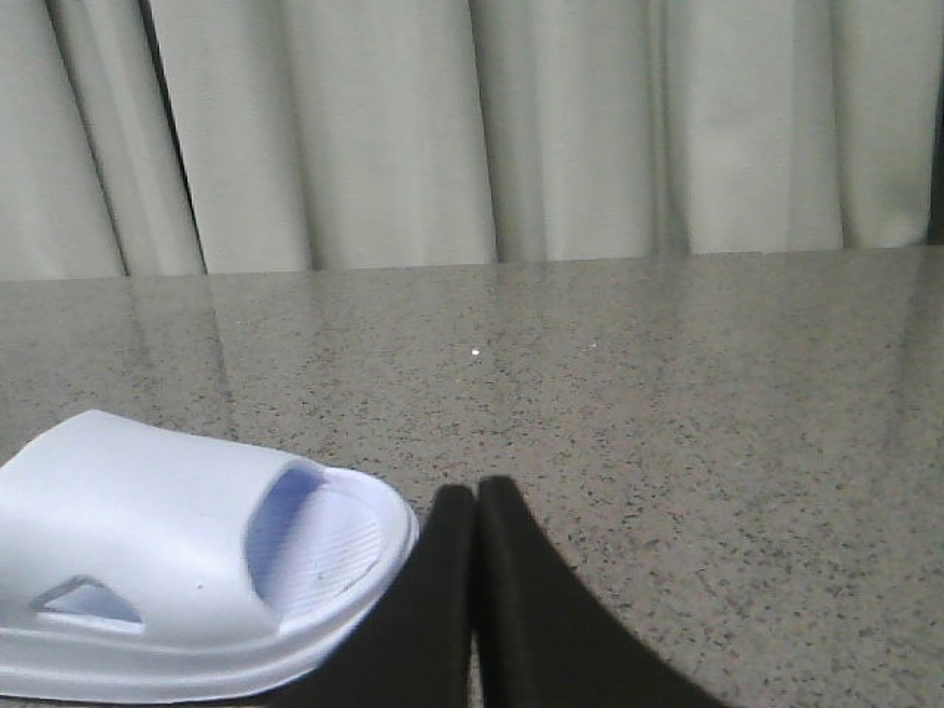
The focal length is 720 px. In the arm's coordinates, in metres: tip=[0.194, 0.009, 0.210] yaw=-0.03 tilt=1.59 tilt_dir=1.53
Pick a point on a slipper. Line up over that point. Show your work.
Slipper: at (179, 567)
Where the gripper would land: below the image
Offset right in the image ≈ -0.089 m
Offset up in the image ≈ 0.074 m
Image right, in the arm's axes = (cos(yaw), sin(yaw)) = (cos(-0.03), sin(-0.03)) = (1.000, -0.030)
Image up, in the arm's axes = (-sin(yaw), cos(yaw)) = (0.030, 1.000)
Move = offset right × image right + offset up × image up = -0.089 × (1.000, -0.030) + 0.074 × (0.030, 1.000) = (-0.087, 0.077) m
Target = tip + move = (0.194, 0.009) + (-0.087, 0.077) = (0.107, 0.086) m
Length of the move = √((-0.087)² + 0.077²) = 0.116 m
Lined up already (within 0.02 m)? 0.116 ≥ 0.02, so no
